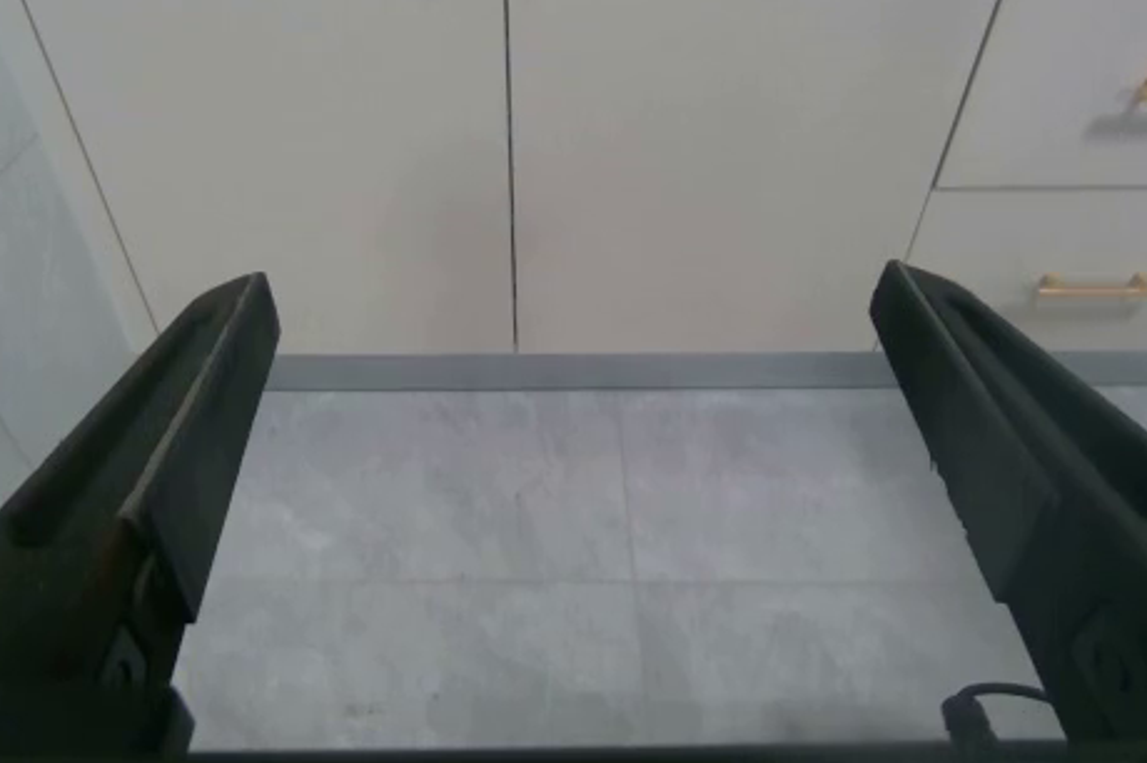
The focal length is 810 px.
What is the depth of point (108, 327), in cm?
88.0
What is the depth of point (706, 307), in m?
0.912
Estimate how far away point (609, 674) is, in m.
0.768
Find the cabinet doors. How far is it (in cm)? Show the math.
Location: (497, 98)
Edges: (73, 112), (504, 112)
Size in the image = 504 - 73 = 431 px
Actual size: about 40.0 cm
Depth = focal length * actual size / size in the image = 810 * 40.0 / 431 = 75.2 cm
